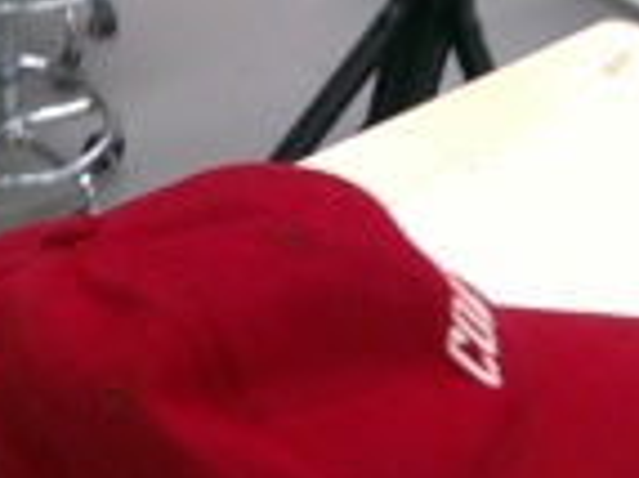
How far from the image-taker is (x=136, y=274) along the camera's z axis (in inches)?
9.17

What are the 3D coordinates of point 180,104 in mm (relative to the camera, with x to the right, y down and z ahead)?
(-253, -242, 1755)

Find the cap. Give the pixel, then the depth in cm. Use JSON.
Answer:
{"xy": [252, 417], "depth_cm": 22.5}

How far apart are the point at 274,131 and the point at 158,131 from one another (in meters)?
0.21

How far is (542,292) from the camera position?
456 millimetres

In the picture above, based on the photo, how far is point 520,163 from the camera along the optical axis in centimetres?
53.9

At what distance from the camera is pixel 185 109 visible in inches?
68.81

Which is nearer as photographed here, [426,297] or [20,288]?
[20,288]

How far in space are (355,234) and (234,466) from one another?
0.247ft

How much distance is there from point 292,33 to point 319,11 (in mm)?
129

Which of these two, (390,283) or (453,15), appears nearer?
(390,283)

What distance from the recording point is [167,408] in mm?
213

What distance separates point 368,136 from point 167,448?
386mm

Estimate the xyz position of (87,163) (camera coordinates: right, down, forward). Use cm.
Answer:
(-33.5, -10.9, 137.8)

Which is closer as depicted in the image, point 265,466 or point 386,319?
point 265,466

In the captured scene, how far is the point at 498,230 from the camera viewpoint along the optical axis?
0.49 metres

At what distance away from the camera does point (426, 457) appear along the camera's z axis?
24.1cm

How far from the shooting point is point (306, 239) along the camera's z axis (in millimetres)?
250
